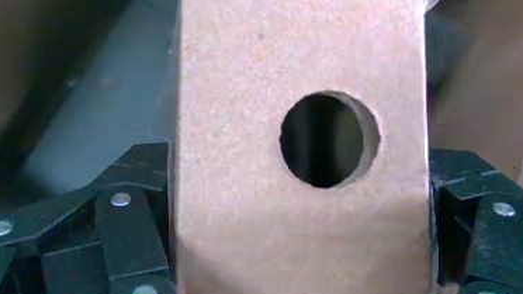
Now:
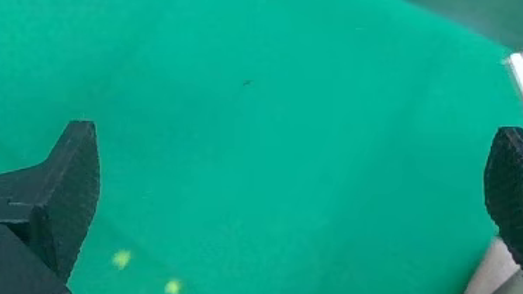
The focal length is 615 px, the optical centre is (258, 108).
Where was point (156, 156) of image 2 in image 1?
out of view
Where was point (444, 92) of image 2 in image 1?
out of view
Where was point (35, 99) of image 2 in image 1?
out of view
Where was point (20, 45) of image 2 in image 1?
out of view
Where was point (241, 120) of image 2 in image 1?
out of view
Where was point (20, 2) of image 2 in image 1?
out of view
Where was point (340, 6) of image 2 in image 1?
out of view
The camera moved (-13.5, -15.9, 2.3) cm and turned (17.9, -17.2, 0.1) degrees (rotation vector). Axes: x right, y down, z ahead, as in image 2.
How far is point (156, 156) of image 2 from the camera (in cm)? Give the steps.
Same point in image 1: out of view, so can't triangulate
Depth ≈ 54.0 cm
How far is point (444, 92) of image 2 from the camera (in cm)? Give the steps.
Same point in image 1: out of view, so can't triangulate
Depth ≈ 50.4 cm
